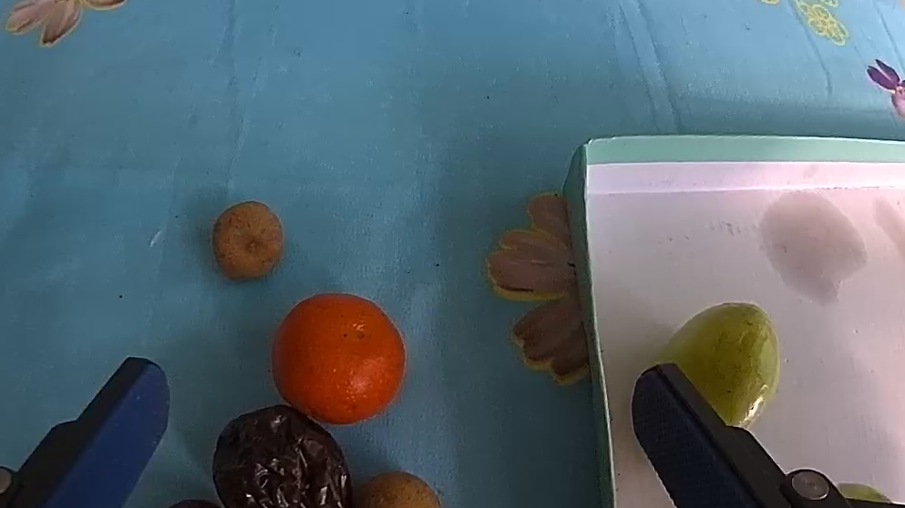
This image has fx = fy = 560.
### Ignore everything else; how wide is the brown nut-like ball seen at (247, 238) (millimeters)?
24 millimeters

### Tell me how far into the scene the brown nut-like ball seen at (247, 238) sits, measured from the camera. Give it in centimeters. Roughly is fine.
18 centimeters

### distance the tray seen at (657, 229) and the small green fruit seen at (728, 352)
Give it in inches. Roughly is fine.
3 inches

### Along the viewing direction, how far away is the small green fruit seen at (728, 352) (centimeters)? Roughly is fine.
13 centimeters

